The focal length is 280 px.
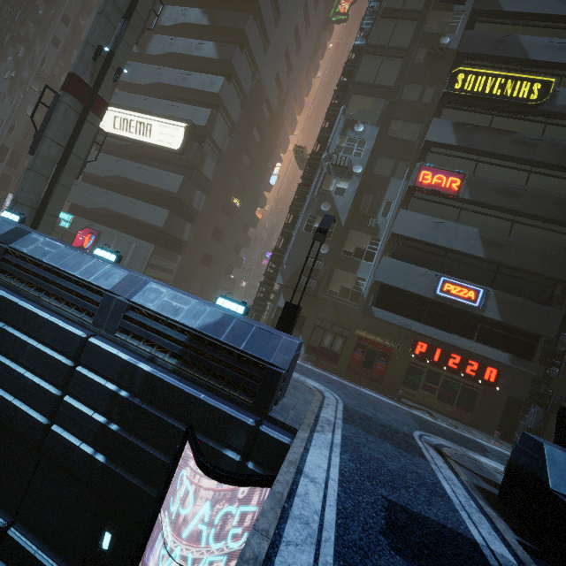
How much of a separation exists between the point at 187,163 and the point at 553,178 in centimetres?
2476

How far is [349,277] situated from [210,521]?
15619 millimetres

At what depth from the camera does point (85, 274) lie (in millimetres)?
9891

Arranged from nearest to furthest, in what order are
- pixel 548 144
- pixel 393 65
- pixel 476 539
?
pixel 476 539 → pixel 548 144 → pixel 393 65

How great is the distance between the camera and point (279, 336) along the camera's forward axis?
8.48m

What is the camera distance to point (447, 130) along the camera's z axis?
16.8 metres

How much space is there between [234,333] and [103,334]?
14.4 ft

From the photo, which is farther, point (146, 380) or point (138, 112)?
point (138, 112)

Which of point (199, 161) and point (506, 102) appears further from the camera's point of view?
point (199, 161)

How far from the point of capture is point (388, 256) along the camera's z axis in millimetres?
19250

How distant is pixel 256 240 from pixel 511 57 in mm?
38855

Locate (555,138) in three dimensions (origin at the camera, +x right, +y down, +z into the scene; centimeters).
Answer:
(1487, -788, 1542)

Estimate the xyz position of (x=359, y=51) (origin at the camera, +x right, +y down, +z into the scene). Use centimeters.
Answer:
(598, -1808, 2212)

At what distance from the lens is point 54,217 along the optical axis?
15812 millimetres

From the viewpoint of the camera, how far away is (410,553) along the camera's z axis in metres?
4.45

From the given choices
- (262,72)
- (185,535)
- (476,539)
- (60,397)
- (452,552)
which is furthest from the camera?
(262,72)

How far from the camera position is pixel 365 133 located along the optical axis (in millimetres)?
19422

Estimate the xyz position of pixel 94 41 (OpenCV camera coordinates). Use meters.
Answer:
(-9.85, -12.62, 14.77)

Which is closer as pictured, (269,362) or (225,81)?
(269,362)

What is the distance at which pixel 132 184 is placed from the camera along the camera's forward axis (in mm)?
25438

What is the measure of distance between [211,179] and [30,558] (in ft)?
83.0

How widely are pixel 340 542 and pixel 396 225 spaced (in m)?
15.5

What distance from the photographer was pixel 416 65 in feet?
68.7
